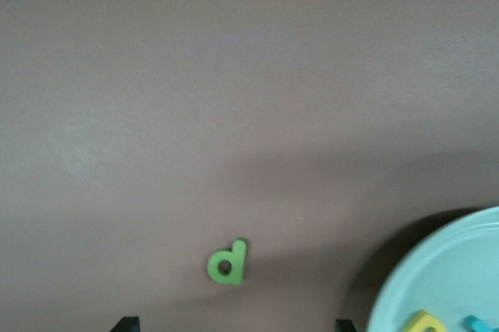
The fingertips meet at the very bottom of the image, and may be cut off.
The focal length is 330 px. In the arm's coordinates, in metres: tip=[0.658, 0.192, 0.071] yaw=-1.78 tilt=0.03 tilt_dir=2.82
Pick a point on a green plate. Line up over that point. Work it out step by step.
Green plate: at (490, 256)
Going straight down, the gripper lands at: (246, 273)
Offset right in the image ≈ 0.172 m
Offset up in the image ≈ 0.012 m
Image right, in the arm's axes = (cos(yaw), sin(yaw)) = (cos(-1.78), sin(-1.78)) = (-0.208, -0.978)
Image up, in the arm's axes = (-sin(yaw), cos(yaw)) = (0.978, -0.208)
Move = offset right × image right + offset up × image up = 0.172 × (-0.208, -0.978) + 0.012 × (0.978, -0.208) = (-0.024, -0.171) m
Goal = tip + move = (0.658, 0.192) + (-0.024, -0.171) = (0.634, 0.021) m
Distance to move = √((-0.024)² + (-0.171)²) = 0.173 m
Already lined up (within 0.02 m)? 0.173 ≥ 0.02, so no
